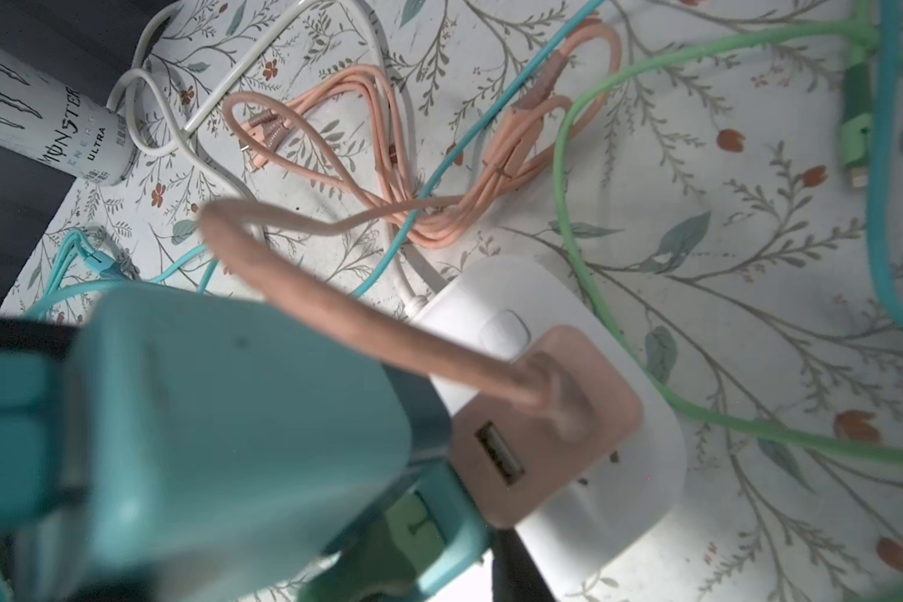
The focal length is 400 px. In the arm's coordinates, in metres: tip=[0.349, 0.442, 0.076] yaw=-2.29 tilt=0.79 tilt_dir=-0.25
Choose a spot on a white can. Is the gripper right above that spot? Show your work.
White can: at (24, 100)
Spot straight below the gripper: (434, 546)
Gap right in the picture ≈ -0.299 m
Gap up in the picture ≈ 0.221 m
Picture right, in the arm's axes = (cos(yaw), sin(yaw)) = (cos(-2.29), sin(-2.29)) = (-0.659, -0.752)
Picture up, in the arm's axes = (-sin(yaw), cos(yaw)) = (0.752, -0.659)
Move = gap right × picture right + gap up × picture up = -0.299 × (-0.659, -0.752) + 0.221 × (0.752, -0.659) = (0.363, 0.079) m
Goal = tip + move = (0.349, 0.442) + (0.363, 0.079) = (0.712, 0.521) m
Length of the move = √(0.363² + 0.079²) = 0.371 m
Lined up (within 0.02 m)? 0.371 ≥ 0.02, so no
